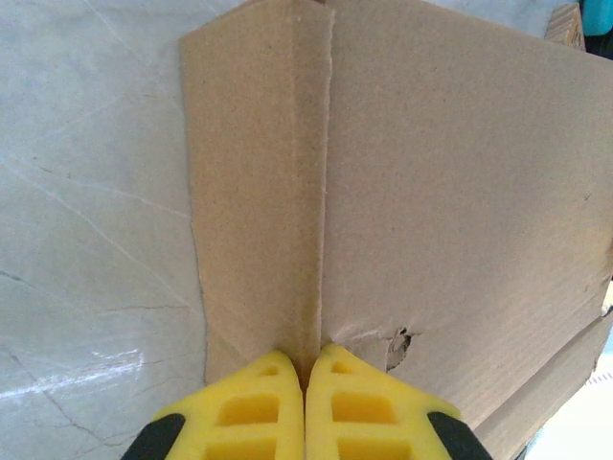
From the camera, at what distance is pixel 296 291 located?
8.2 centimetres

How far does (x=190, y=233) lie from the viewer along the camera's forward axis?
0.114 metres

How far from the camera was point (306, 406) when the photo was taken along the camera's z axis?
65mm

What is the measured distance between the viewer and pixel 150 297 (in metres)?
0.110

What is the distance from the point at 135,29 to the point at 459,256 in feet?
0.372

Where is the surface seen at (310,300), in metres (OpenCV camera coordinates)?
(0.002, 0.015, 0.083)

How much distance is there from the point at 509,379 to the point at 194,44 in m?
0.206

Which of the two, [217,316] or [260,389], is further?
[217,316]

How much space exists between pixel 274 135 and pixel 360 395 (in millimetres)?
53

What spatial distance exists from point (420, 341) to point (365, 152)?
7.0 centimetres

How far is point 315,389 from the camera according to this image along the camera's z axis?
7.0 centimetres

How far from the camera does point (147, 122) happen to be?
0.322 ft

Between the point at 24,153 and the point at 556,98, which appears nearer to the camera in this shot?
the point at 24,153

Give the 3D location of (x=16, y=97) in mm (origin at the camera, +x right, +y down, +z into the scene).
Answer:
(-60, -28, 79)

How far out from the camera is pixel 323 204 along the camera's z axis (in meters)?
0.078

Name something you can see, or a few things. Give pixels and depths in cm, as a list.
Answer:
- box (431,191): 10.4 cm

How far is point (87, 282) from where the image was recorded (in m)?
0.097

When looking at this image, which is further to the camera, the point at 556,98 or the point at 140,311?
the point at 556,98
